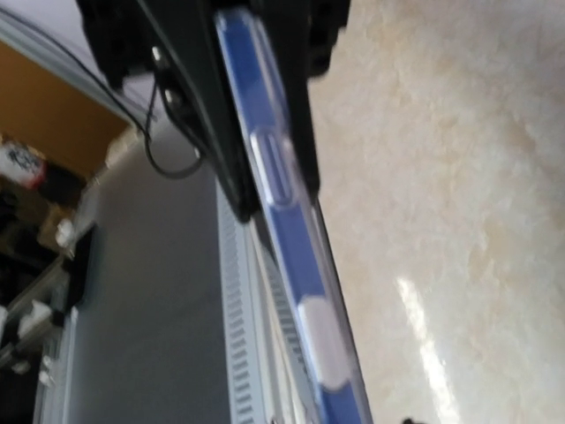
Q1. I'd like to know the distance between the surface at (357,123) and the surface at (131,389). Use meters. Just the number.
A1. 0.391

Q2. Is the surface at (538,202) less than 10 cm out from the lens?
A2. No.

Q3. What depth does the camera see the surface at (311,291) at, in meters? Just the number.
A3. 0.091

